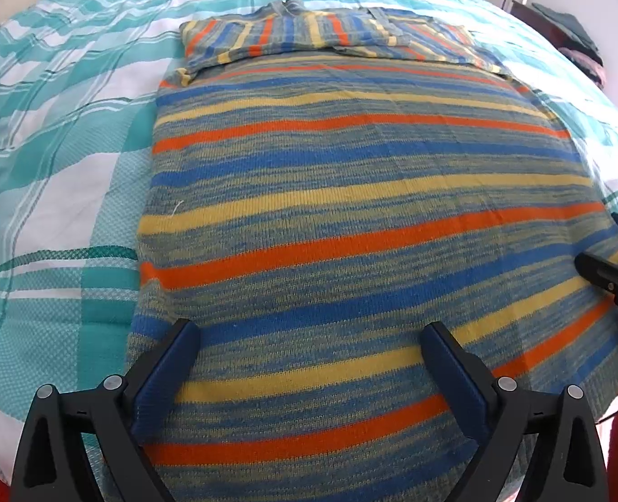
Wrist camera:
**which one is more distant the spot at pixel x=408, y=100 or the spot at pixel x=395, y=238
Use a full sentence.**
Comparing the spot at pixel x=408, y=100 with the spot at pixel x=395, y=238, the object at greater depth is the spot at pixel x=408, y=100.

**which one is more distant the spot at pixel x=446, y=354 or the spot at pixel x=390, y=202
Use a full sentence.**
Comparing the spot at pixel x=446, y=354 with the spot at pixel x=390, y=202, the object at greater depth is the spot at pixel x=390, y=202.

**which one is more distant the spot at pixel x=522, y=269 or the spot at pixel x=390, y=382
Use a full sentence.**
Comparing the spot at pixel x=522, y=269 with the spot at pixel x=390, y=382, the object at greater depth is the spot at pixel x=522, y=269.

